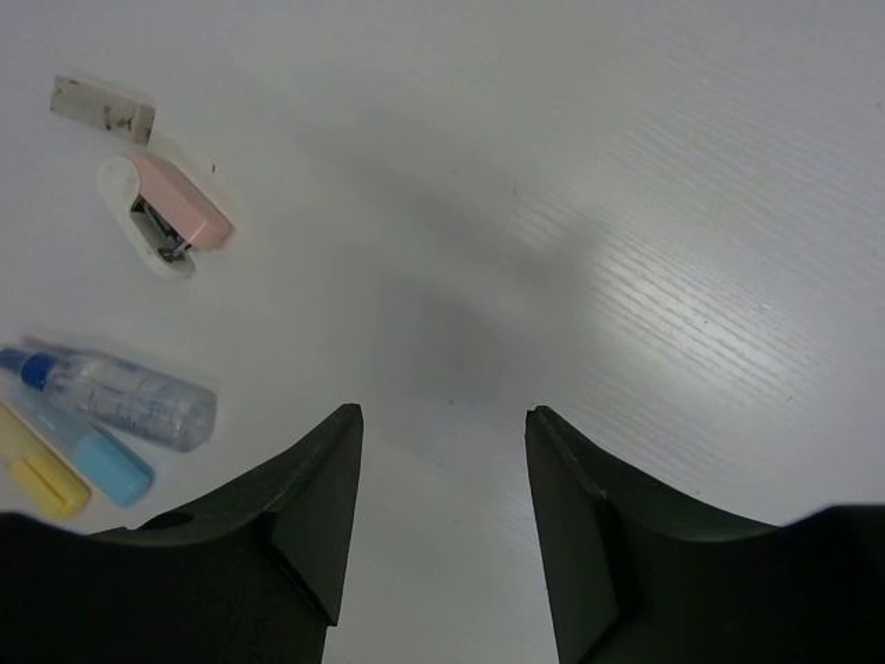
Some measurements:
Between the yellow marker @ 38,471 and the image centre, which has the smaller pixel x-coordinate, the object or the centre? the object
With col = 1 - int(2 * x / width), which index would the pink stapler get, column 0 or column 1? column 1
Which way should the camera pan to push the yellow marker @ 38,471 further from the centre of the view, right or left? right
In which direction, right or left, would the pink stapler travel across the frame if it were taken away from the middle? left
